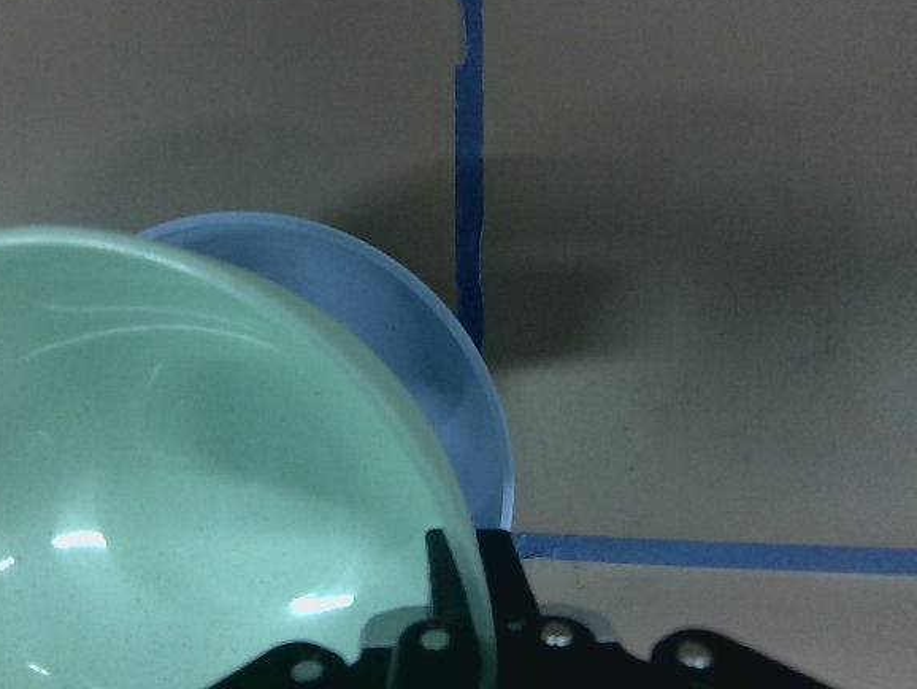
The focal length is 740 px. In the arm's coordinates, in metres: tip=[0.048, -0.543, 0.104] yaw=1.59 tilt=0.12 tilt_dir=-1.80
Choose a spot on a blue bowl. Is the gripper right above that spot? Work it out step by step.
Blue bowl: at (378, 324)
Going straight down, the gripper lands at: (482, 469)
Error right in the image: about -0.036 m
Error up in the image: about 0.045 m
Image right, in the arm's axes = (cos(yaw), sin(yaw)) = (cos(1.59), sin(1.59)) = (-0.019, 1.000)
Image up, in the arm's axes = (-sin(yaw), cos(yaw)) = (-1.000, -0.019)
Move = error right * image right + error up * image up = -0.036 * (-0.019, 1.000) + 0.045 * (-1.000, -0.019) = (-0.044, -0.037) m
Goal = tip + move = (0.048, -0.543) + (-0.044, -0.037) = (0.004, -0.580) m
Length of the move = sqrt((-0.044)^2 + (-0.037)^2) = 0.057 m
Lined up (within 0.02 m)? 0.057 >= 0.02, so no
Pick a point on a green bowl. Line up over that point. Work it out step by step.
Green bowl: at (140, 469)
Going straight down, the gripper lands at: (482, 469)
Error right in the image: about -0.080 m
Error up in the image: about 0.019 m
Image right, in the arm's axes = (cos(yaw), sin(yaw)) = (cos(1.59), sin(1.59)) = (-0.019, 1.000)
Image up, in the arm's axes = (-sin(yaw), cos(yaw)) = (-1.000, -0.019)
Move = error right * image right + error up * image up = -0.080 * (-0.019, 1.000) + 0.019 * (-1.000, -0.019) = (-0.017, -0.080) m
Goal = tip + move = (0.048, -0.543) + (-0.017, -0.080) = (0.031, -0.623) m
Length of the move = sqrt((-0.017)^2 + (-0.080)^2) = 0.082 m
Already lined up (within 0.02 m)? 0.082 >= 0.02, so no
